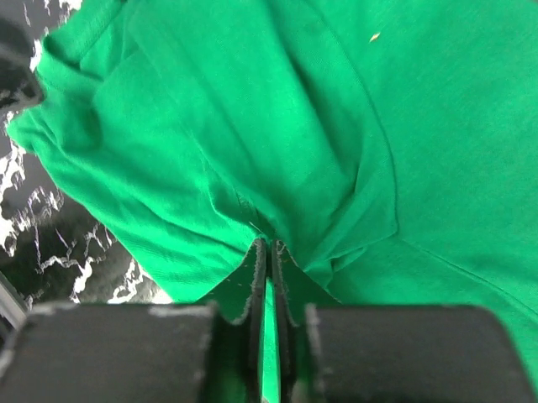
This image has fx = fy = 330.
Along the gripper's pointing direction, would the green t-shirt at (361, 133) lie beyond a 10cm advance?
nope

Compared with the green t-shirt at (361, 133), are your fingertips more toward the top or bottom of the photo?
bottom

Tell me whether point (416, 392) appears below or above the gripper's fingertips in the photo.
below

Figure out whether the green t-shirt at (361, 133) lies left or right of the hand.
right

